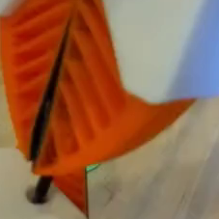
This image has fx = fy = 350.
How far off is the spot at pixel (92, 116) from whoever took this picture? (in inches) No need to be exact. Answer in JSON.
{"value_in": 5}
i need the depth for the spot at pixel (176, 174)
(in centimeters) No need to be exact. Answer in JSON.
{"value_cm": 40}
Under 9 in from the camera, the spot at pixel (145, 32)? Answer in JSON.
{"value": true}
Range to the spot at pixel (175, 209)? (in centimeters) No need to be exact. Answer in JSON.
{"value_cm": 36}
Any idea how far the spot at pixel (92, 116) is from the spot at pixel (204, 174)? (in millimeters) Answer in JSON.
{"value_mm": 313}
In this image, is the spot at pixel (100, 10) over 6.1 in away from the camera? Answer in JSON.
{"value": false}
